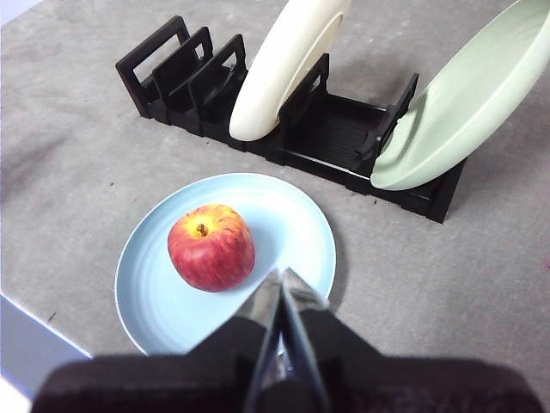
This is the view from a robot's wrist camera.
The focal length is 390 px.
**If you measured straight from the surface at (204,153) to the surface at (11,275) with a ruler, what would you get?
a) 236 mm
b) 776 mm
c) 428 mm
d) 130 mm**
a) 236 mm

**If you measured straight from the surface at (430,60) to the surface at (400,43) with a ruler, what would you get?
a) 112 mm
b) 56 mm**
b) 56 mm

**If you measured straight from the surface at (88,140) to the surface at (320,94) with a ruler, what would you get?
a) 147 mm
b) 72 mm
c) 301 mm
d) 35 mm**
c) 301 mm

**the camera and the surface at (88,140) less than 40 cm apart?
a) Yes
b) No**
b) No

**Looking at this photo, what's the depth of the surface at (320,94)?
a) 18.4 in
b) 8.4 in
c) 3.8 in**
a) 18.4 in

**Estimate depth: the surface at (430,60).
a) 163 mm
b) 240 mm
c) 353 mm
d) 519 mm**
d) 519 mm

